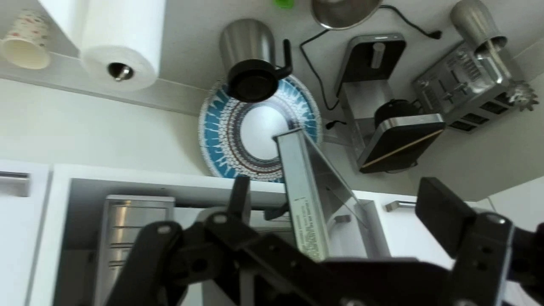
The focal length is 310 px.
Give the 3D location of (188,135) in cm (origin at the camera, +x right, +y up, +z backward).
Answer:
(-25.3, 5.4, -91.4)

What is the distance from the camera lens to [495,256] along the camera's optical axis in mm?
89

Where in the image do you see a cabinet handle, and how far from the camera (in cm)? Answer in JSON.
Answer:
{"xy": [401, 205], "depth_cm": 64.7}

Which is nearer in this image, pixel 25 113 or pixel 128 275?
pixel 128 275

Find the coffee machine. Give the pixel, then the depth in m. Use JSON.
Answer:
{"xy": [382, 111], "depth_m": 0.853}

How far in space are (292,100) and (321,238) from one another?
2.505ft

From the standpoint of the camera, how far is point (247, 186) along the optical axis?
5.74 inches

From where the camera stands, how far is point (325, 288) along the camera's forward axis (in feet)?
0.243

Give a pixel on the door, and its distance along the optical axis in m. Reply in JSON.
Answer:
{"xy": [304, 196], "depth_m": 0.307}

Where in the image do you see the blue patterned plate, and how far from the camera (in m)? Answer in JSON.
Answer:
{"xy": [213, 127], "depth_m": 0.887}

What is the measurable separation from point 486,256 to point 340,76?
985 millimetres

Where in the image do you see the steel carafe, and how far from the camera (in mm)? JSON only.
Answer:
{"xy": [248, 46], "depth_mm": 776}

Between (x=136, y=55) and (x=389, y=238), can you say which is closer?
(x=136, y=55)

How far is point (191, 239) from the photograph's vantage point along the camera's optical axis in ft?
0.369

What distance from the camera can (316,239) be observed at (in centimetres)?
28.8

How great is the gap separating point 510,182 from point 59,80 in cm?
141.5

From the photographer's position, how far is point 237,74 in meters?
0.742

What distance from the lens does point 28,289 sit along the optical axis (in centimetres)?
31.1

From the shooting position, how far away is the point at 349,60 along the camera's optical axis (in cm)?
95.3

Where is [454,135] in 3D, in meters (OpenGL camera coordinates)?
(0.713, 0.073, -1.238)

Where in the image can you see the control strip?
(135,225)

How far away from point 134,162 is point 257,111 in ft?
1.237
